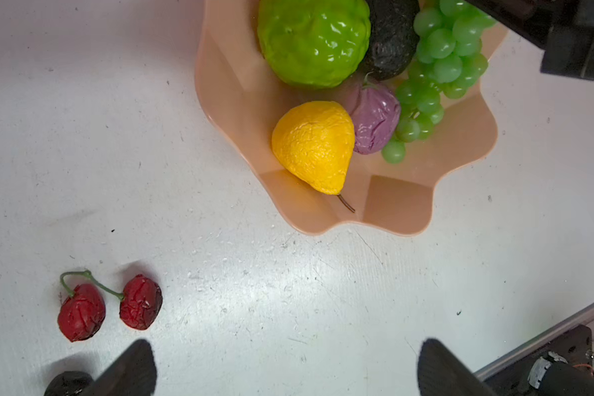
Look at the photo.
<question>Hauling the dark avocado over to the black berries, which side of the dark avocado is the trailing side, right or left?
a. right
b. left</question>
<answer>a</answer>
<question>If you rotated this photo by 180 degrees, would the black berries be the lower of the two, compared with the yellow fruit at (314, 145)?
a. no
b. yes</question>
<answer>a</answer>
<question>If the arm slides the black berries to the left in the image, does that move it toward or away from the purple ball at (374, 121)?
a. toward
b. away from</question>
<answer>b</answer>
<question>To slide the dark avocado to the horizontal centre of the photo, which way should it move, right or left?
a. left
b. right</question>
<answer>a</answer>
